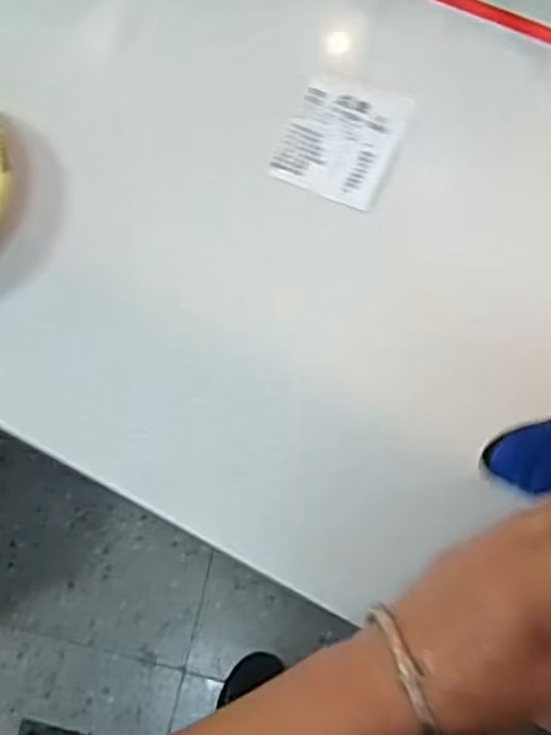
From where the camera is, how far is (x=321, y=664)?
351mm

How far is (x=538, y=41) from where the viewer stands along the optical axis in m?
0.55

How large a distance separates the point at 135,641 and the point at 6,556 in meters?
0.27

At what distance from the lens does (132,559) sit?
4.264 ft

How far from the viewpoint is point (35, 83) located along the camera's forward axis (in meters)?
0.57

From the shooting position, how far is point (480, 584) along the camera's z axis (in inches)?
12.58

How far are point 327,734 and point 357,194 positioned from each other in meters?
0.34

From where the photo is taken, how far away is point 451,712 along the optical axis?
0.31 metres

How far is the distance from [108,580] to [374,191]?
976 mm

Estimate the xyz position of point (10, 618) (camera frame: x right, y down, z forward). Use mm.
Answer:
(-445, 417, 1278)

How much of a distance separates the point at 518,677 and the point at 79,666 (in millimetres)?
1106

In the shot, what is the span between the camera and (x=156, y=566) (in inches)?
51.02

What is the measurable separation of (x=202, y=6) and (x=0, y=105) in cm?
17.5

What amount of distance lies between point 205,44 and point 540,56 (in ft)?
0.83

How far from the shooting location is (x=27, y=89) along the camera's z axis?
569 millimetres

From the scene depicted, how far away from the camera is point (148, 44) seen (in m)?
0.58

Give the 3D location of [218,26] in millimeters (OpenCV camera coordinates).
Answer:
(-45, -267, 577)

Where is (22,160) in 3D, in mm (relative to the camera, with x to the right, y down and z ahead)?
(-181, -148, 527)
